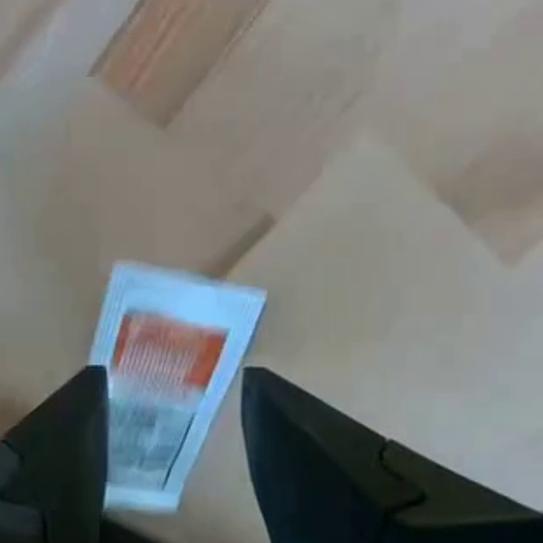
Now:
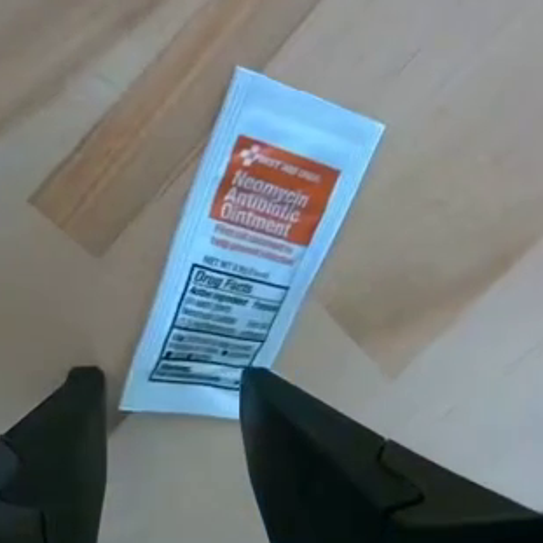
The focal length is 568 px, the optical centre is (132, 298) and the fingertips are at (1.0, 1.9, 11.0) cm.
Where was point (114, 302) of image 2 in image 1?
[188, 173]
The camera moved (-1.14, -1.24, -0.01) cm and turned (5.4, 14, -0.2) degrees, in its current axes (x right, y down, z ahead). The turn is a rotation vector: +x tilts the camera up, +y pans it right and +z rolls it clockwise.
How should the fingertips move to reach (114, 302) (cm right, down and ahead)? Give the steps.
Match in image 1: (188, 173)
Lens distortion: small
With the camera's turn undone = (188, 173) rotated by (-5.4, -14, 0.2) degrees = (49, 228)
Parallax in y = 228 - 302 = -74 px
Pixels from centre = 228 - 298 = -70 px
Depth = (focal length * move down - pixels from centre * move ahead) / parallax = (568 * (-1.24) - (-70) * (-0.01)) / (-74) = (-704.32 - 0.7) / (-74) = -705.02 / (-74) = 9.5 cm
Right of the camera = (x - centre x) * depth / focal length = (114 - 132) * 9.5 / 568 = -0.3 cm
Down from the camera = (y - centre y) * depth / focal length = (302 - 298) * 9.5 / 568 = 0.1 cm
From the fingertips = (right, down, depth) - fingertips = (-0.3, 0.1, 9.5) - (1.0, 1.9, 11.0) = (-1.3, -1.8, -1.5) cm
Between the fingers? no
